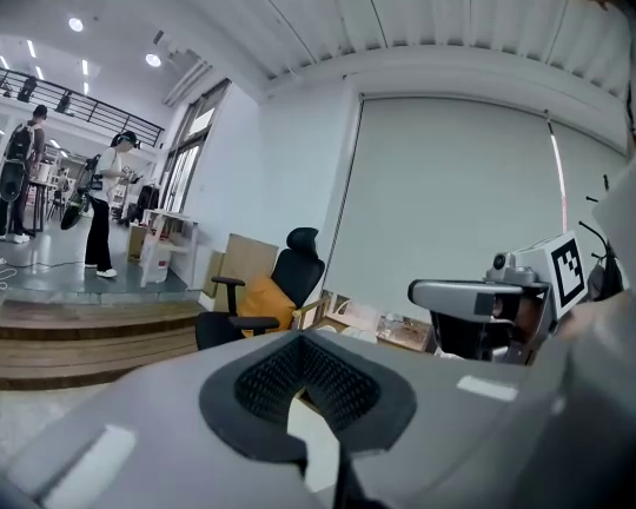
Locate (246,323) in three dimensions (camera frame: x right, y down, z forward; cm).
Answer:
(-30.5, 30.3, 71.3)

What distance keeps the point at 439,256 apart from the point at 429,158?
733 millimetres

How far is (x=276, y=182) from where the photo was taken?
1.475 m

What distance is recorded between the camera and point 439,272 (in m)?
1.077

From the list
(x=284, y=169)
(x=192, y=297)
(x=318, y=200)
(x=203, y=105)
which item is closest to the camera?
(x=318, y=200)

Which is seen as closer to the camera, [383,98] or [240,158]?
[383,98]

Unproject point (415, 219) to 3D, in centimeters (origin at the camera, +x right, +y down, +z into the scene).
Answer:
(69.1, -24.0, 117.0)

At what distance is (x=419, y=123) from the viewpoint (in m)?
1.152

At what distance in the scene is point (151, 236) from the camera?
1.595m

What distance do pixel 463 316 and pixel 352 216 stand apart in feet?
4.292

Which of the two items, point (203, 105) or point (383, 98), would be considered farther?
point (203, 105)

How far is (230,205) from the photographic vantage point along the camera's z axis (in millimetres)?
1740

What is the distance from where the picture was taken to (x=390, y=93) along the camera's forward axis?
1250mm

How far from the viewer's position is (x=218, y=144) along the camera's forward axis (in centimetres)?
205.5

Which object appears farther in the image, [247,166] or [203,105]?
[203,105]

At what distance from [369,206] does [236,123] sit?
2.163 m

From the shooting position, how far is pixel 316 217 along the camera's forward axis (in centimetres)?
127.7

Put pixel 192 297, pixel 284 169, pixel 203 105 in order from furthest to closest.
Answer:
pixel 203 105 > pixel 192 297 > pixel 284 169

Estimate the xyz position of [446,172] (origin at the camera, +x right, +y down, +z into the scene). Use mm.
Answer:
(945, -579, 1070)

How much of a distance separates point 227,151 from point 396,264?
2312 millimetres

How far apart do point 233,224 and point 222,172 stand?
0.818 metres

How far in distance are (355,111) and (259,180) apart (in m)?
1.108

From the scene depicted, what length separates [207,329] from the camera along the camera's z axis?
894 mm
